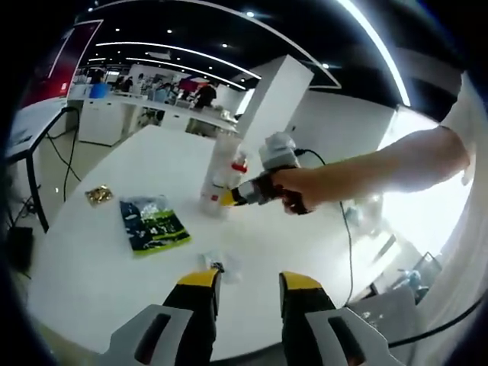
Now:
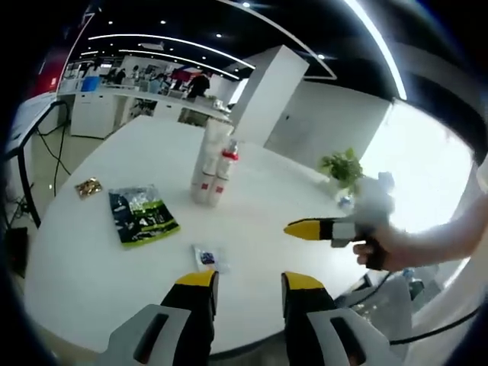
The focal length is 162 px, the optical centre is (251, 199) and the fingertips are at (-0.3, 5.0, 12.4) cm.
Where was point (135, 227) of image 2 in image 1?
[146, 236]
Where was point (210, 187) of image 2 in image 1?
[220, 199]
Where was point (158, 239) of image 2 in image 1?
[169, 248]
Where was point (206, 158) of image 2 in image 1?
[216, 170]
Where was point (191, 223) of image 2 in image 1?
[201, 233]
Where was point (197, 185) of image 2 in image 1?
[207, 196]
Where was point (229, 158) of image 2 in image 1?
[239, 171]
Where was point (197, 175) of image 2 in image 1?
[207, 187]
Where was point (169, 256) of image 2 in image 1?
[180, 265]
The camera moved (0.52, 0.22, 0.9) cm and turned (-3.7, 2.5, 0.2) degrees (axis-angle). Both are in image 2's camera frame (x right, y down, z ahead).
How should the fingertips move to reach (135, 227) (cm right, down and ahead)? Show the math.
In image 1: (146, 236)
Lens distortion: too large to triangulate
Depth by eye ≈ 22.3 cm
Right of the camera ≈ -20.0 cm
Down from the camera ≈ 4.9 cm
From the fingertips = (right, down, depth) - fingertips = (-20.0, 4.9, 22.3) - (-0.3, 5.0, 12.4) = (-19.7, -0.1, 9.9) cm
Between the fingers? no
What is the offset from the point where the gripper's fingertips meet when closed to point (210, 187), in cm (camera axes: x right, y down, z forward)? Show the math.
In image 1: (220, 199)
Lens distortion: small
Without the rotation = (220, 199) rotated by (3.7, -2.5, -0.2) degrees = (213, 189)
Parallax in x = 213 - 210 = 3 px, too small to triangulate
Depth by eye ≈ 34.8 cm
Right of the camera ≈ -9.0 cm
Down from the camera ≈ -2.5 cm
From the fingertips = (right, down, depth) - fingertips = (-9.0, -2.5, 34.8) - (-0.3, 5.0, 12.4) = (-8.7, -7.5, 22.4) cm
Between the fingers? no
